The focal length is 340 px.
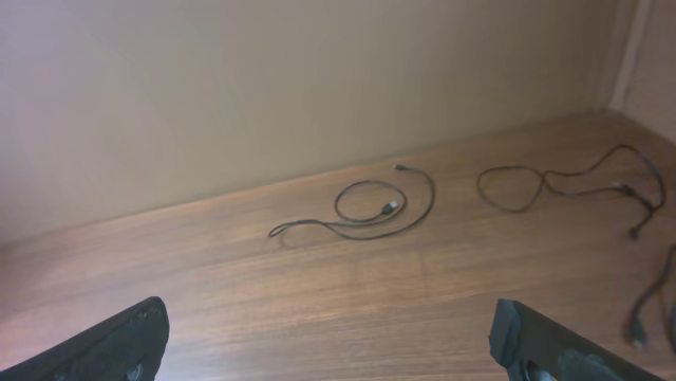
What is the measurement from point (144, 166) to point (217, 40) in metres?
0.351

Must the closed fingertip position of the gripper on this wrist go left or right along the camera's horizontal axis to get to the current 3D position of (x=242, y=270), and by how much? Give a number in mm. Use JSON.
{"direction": "left", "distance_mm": 163}

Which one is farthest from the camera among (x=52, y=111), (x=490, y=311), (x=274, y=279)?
(x=52, y=111)

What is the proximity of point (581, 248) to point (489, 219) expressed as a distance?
12.9cm

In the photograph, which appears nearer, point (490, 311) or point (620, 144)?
point (490, 311)

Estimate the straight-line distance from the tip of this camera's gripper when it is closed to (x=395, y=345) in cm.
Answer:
38.1

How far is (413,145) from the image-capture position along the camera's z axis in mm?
775

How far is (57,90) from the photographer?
2.215ft

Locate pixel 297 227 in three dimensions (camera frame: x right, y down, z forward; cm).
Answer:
(-7.2, 7.3, 66.4)

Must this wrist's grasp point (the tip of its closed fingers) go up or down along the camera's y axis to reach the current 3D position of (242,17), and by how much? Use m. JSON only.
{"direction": "up", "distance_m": 0.341}

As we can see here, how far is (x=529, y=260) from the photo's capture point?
18.90 inches

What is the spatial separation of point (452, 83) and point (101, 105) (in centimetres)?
71.7

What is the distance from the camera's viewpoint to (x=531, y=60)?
2.195ft

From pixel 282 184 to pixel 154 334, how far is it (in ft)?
2.348

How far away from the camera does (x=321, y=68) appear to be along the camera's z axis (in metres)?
0.667

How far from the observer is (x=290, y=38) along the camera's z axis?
632 millimetres

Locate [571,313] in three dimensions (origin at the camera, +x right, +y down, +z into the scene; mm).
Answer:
(285, 150, 408)

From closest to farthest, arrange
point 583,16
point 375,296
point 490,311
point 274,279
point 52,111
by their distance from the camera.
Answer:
point 490,311
point 375,296
point 274,279
point 583,16
point 52,111

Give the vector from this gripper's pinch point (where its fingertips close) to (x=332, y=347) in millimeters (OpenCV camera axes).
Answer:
(-3, 173, 354)

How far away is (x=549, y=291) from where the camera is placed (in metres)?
0.438

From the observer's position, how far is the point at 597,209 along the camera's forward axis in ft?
1.713

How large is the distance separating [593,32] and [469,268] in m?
0.524

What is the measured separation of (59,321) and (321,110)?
628mm

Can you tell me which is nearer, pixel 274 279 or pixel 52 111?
pixel 274 279

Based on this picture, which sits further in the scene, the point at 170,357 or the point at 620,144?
the point at 620,144

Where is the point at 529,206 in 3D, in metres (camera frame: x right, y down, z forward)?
(0.320, 0.029, 0.560)

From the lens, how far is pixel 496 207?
57.6 centimetres
